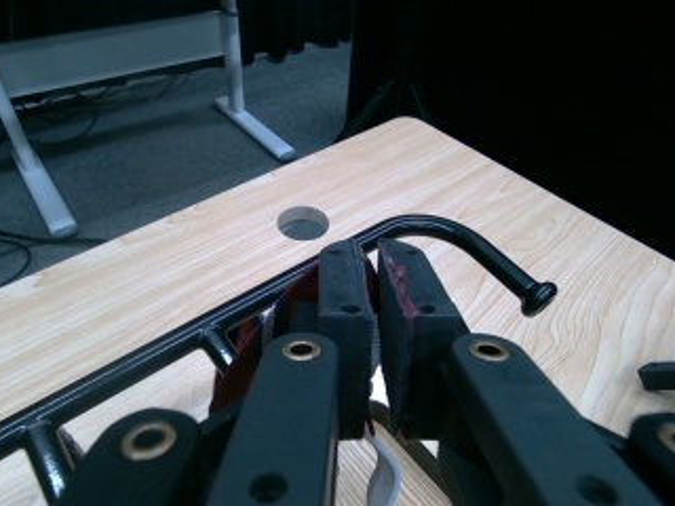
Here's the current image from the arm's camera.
- Could you estimate how far the black rack at column 450, row 235 is from the camera (cm)? Number only.
= 16.0
- Could you estimate how far pixel column 538, row 298 is from the camera (cm)? Number only.
= 14.4
- Could you estimate how far pixel column 114, row 391 is from the camera (cm)? Number only.
= 11.1
- Could you estimate how far pixel column 184, row 72 is from the camera (cm)? Number only.
= 197.1
- Could you estimate how far pixel column 201, row 72 is from the camera (cm)? Number only.
= 201.9
- Could you estimate how far pixel column 224, row 195 is from the camera (cm)? Number only.
= 45.4
